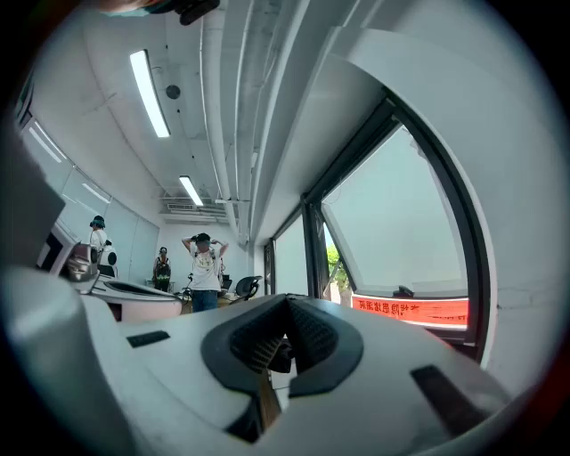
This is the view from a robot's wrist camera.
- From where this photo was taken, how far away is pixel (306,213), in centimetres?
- Pixel (306,213) sits about 107.2 centimetres away.
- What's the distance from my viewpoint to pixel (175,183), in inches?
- It's roughly 121.8 inches from the lens.
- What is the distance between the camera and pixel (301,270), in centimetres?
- 150.3 centimetres or so.
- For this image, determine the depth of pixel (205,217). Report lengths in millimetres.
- The camera is 4049 millimetres from pixel (205,217).
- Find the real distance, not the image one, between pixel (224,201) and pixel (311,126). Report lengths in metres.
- 1.359 metres
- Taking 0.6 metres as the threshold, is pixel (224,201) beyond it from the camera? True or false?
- true
